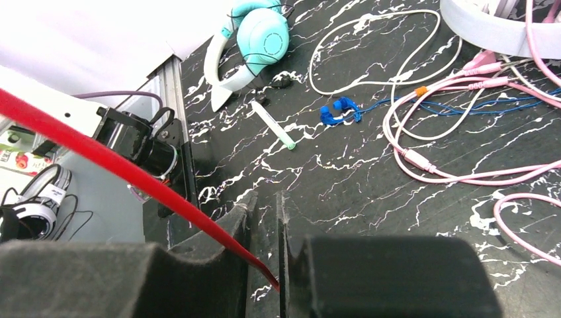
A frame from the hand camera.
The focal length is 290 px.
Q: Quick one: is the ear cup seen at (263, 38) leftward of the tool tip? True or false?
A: True
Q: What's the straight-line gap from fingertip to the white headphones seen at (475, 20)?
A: 10.7 inches
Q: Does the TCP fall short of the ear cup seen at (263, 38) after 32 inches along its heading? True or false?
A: False
